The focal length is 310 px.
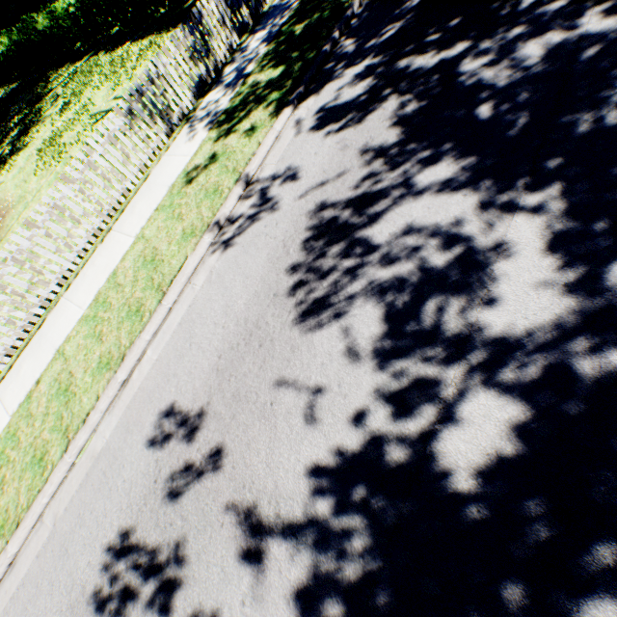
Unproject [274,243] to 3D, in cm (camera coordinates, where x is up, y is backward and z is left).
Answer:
(103, -489, 54)

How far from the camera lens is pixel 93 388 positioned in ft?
16.5

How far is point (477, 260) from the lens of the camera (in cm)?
346

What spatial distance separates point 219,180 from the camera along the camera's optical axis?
609 centimetres

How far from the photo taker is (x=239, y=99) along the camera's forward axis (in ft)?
23.5

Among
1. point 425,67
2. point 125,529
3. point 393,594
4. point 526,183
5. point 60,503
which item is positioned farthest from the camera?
point 425,67

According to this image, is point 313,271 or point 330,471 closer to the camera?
point 330,471

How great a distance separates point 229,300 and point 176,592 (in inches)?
138

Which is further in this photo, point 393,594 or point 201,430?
point 201,430

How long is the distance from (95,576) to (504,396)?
5.12 meters

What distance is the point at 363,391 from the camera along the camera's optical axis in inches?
133

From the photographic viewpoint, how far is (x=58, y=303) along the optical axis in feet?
21.9

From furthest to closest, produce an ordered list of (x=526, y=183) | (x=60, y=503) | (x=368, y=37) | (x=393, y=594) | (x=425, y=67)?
(x=368, y=37) → (x=425, y=67) → (x=60, y=503) → (x=526, y=183) → (x=393, y=594)

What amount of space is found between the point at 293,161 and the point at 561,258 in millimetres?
4321

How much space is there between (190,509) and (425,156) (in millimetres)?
5494

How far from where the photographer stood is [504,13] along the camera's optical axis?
492 cm

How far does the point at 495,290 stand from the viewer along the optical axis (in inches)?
128

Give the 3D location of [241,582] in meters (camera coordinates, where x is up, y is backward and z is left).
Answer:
(-2.74, -3.08, 0.67)

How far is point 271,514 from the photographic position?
3230 mm

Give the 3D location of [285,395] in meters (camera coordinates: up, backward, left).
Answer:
(-1.05, -3.72, 0.27)

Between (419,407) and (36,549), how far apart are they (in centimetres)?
559

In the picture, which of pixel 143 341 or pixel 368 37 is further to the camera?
pixel 368 37

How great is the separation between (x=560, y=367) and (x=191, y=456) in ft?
13.6
